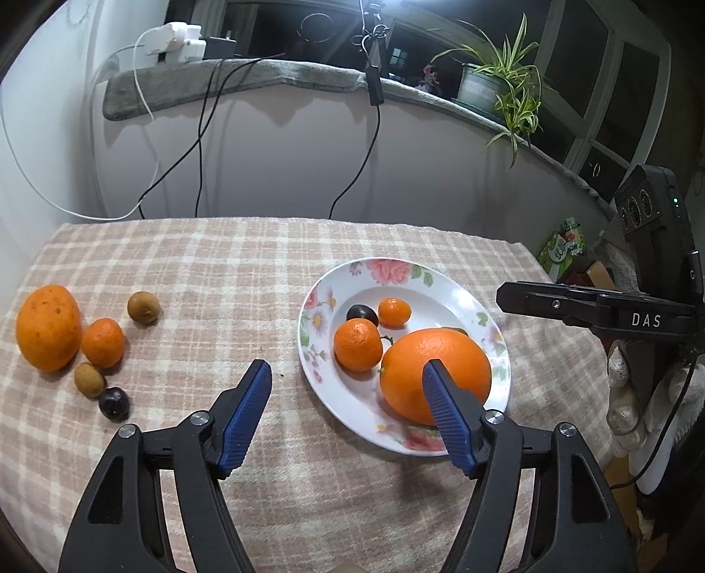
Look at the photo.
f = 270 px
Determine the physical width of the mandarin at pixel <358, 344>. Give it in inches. 1.3 inches or so.
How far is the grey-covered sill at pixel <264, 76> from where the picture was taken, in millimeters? It's roughly 285 millimeters from the lens.
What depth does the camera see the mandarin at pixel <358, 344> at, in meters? About 0.176 meters.
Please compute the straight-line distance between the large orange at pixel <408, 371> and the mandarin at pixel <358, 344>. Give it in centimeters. Roughly 4.0 centimeters in a straight line.
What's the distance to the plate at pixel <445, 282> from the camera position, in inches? Depth: 10.1 inches.
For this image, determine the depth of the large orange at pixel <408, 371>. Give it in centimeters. About 15.0 centimeters from the camera.
